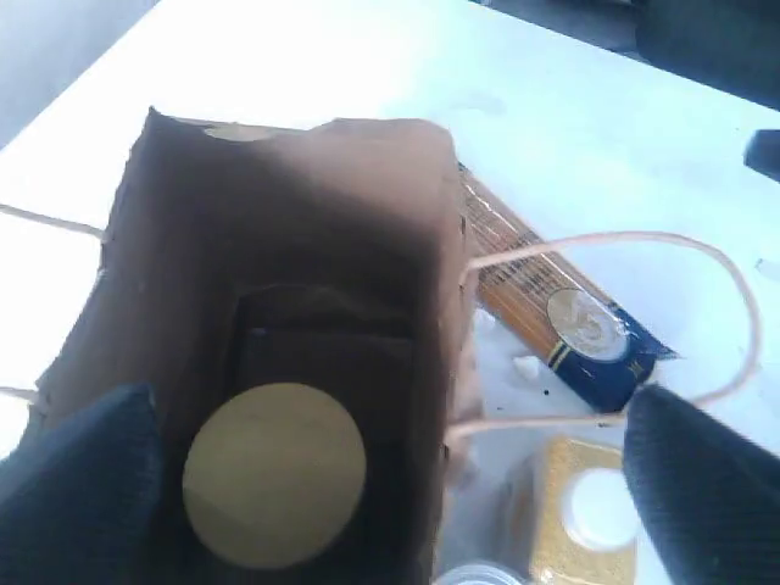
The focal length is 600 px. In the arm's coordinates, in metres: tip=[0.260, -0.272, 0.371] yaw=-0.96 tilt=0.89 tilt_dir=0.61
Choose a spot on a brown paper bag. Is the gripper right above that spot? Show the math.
Brown paper bag: pixel (272, 256)
Where the gripper would land: (384, 563)
Gap right in the picture ≈ -0.078 m
Gap up in the picture ≈ 0.175 m
Picture right, in the arm's axes = (cos(yaw), sin(yaw)) = (cos(-0.96), sin(-0.96)) = (0.574, -0.819)
Picture up, in the arm's axes = (-sin(yaw), cos(yaw)) = (0.819, 0.574)
Move = gap right · picture right + gap up · picture up = -0.078 · (0.574, -0.819) + 0.175 · (0.819, 0.574) = (0.099, 0.164) m
New position = tip + move = (0.260, -0.272) + (0.099, 0.164) = (0.359, -0.108) m
Distance to move = √(0.099² + 0.164²) = 0.192 m
Lined up (within 0.02 m)? 0.192 ≥ 0.02, so no
